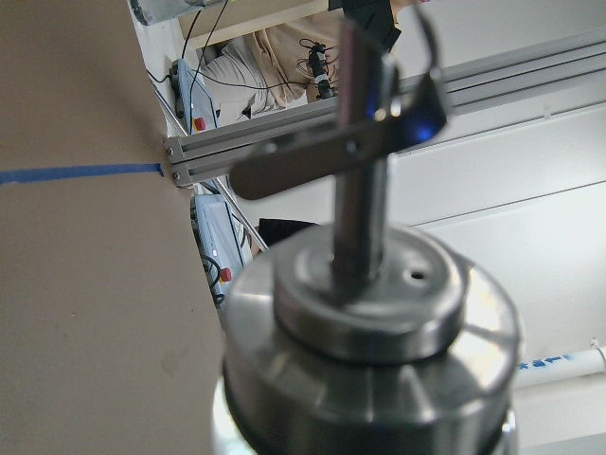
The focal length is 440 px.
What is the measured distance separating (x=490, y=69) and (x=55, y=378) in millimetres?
551

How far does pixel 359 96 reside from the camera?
118mm

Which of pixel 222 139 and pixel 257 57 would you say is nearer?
pixel 222 139

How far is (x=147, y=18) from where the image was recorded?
89.9 cm

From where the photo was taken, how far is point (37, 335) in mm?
298

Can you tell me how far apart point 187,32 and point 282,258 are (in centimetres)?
119.8

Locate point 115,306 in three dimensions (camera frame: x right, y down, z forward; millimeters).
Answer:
(-171, 73, 396)

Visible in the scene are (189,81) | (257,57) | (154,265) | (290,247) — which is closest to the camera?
(290,247)

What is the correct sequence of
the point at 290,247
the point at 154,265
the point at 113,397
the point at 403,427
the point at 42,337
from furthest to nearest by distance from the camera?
the point at 154,265 > the point at 113,397 > the point at 42,337 > the point at 290,247 > the point at 403,427

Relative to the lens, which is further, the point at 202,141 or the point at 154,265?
the point at 202,141

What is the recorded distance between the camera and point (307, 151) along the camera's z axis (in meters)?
0.123

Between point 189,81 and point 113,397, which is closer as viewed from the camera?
point 113,397

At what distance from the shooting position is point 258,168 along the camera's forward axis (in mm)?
130

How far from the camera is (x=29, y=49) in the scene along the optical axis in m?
0.361

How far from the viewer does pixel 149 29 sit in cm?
93.8

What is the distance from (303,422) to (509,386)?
5.7 centimetres

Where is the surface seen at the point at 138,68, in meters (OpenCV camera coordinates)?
(-0.215, -0.205, 0.570)

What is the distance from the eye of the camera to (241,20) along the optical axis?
117.4cm

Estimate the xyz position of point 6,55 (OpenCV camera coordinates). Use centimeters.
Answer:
(-22.7, -13.0, 33.1)

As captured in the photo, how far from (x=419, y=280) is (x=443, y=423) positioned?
4.0cm

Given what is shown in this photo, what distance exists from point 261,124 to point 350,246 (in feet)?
1.500

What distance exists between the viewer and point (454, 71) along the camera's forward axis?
0.538 meters
